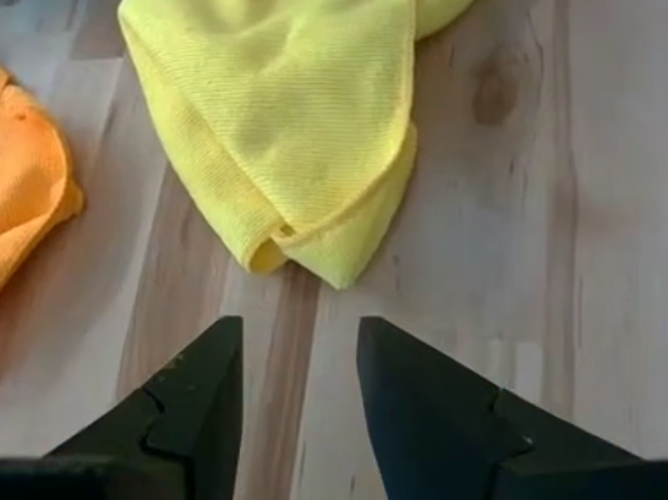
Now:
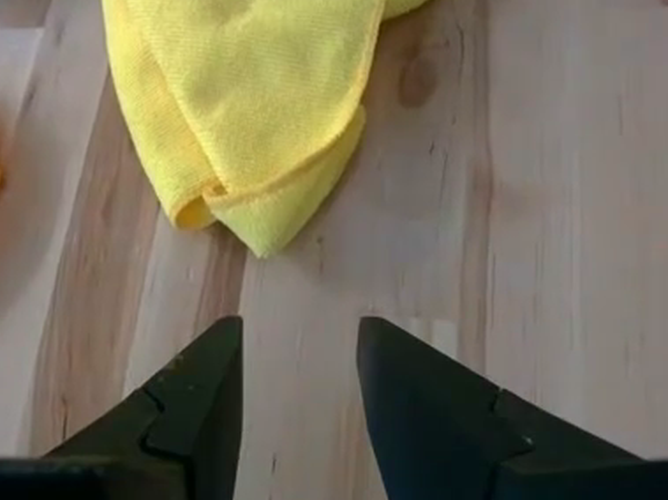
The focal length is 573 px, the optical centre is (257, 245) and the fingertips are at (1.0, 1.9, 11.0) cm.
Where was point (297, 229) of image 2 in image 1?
[371, 254]
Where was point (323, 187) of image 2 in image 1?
[390, 207]
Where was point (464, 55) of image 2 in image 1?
[544, 69]
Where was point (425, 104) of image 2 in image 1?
[505, 120]
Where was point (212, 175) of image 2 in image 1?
[277, 216]
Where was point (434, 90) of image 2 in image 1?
[514, 106]
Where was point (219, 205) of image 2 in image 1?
[289, 244]
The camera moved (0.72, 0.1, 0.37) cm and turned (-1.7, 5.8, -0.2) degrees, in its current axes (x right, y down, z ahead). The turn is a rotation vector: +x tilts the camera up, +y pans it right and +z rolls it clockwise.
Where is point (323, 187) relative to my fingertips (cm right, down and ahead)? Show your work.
Same point in image 1: (390, 207)
Lens distortion: small
With the camera's turn undone = (390, 207) rotated by (1.7, -5.8, 0.2) degrees = (330, 191)
Parallax in x = 330 - 323 = 7 px, too small to triangulate
Estimated depth ~ 22.5 cm
Right of the camera = (x - centre x) * depth / focal length = (323 - 257) * 22.5 / 573 = 2.6 cm
Down from the camera = (y - centre y) * depth / focal length = (187 - 245) * 22.5 / 573 = -2.3 cm
Offset = (right, down, depth) - fingertips = (2.6, -2.3, 22.5) - (1.0, 1.9, 11.0) = (1.6, -4.2, 11.5) cm
If I closed now, would that point be between the fingertips? no
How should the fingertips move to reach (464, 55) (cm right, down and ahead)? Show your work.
Same point in image 1: (544, 69)
Lens distortion: small, but the shift is too small to rely on once the turn is undone
Estimated depth ~ 25.1 cm
Right of the camera = (x - centre x) * depth / focal length = (464 - 257) * 25.1 / 573 = 9.1 cm
Down from the camera = (y - centre y) * depth / focal length = (55 - 245) * 25.1 / 573 = -8.3 cm
Offset = (right, down, depth) - fingertips = (9.1, -8.3, 25.1) - (1.0, 1.9, 11.0) = (8.1, -10.2, 14.1) cm
If I closed now, would that point be between the fingertips? no
